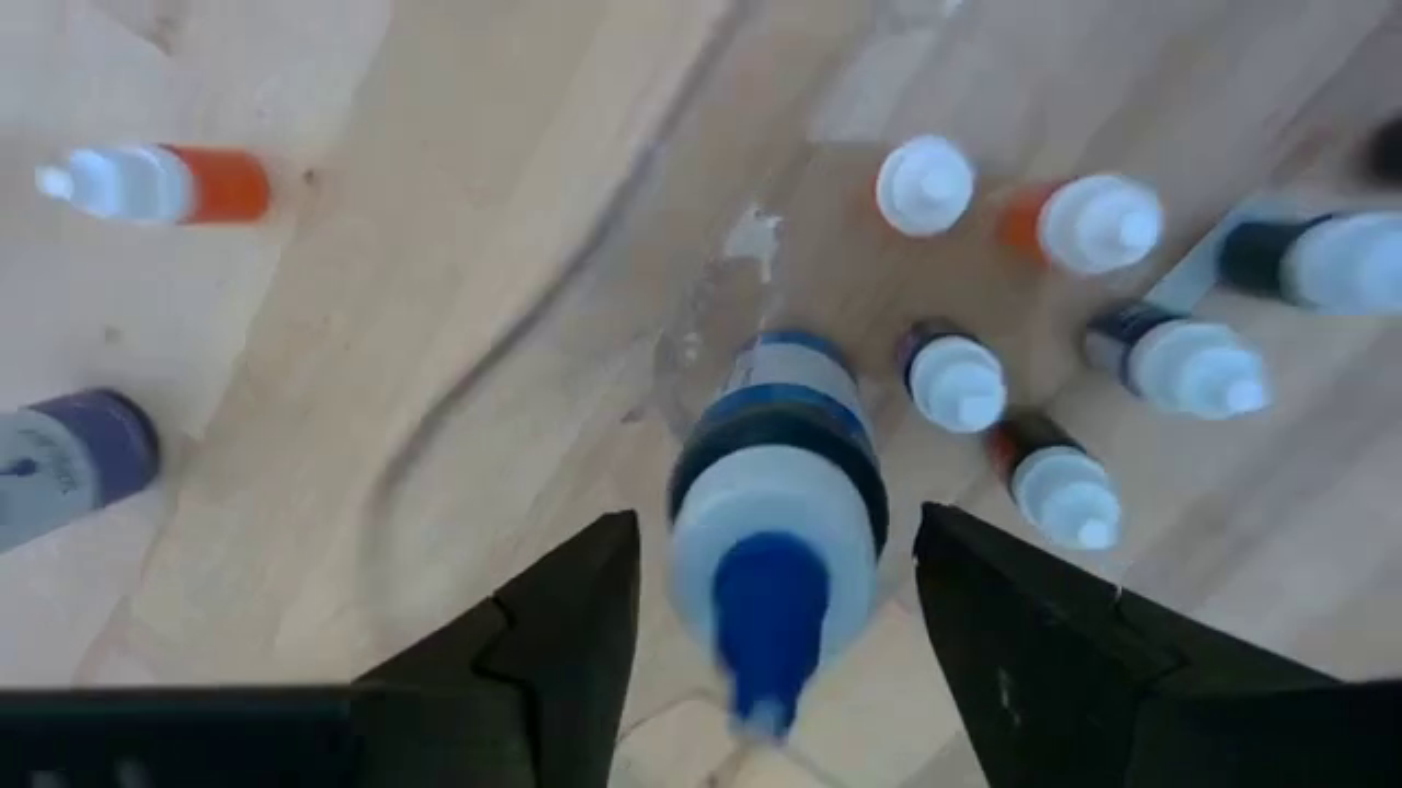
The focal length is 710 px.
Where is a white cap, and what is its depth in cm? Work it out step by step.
Location: (927, 171)
Edges: (891, 153), (956, 218)
Size in the image = √((956 − 891)² + (218 − 153)²) = 92 px
True size ≈ 1.9 cm
Depth = focal length × true size ÷ size in the image = 710 × 1.9 ÷ 92 = 14.7 cm
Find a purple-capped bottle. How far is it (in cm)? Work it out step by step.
Location: (79, 447)
Edges: (40, 404), (87, 513)
Size in the image = √((87 − 40)² + (513 − 404)²) = 119 px
True size ≈ 3.3 cm
Depth = focal length × true size ÷ size in the image = 710 × 3.3 ÷ 119 = 19.7 cm
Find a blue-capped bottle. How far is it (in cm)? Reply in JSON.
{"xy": [776, 506], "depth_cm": 10.6}
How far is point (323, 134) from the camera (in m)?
0.20
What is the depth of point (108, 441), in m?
0.20
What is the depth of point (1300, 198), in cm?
16.4
